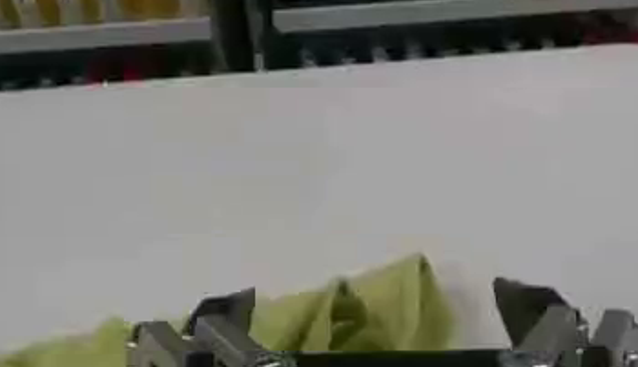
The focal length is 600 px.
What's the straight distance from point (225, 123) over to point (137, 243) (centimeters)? My estimate is 17 cm.
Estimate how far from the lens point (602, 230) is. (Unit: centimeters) It's roughly 34 cm from the lens.
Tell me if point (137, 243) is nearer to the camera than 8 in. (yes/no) No
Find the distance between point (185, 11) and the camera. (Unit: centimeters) It's 108 cm away.
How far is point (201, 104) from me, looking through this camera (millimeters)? Looks like 553 mm.
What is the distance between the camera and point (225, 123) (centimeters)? Roughly 51 cm.
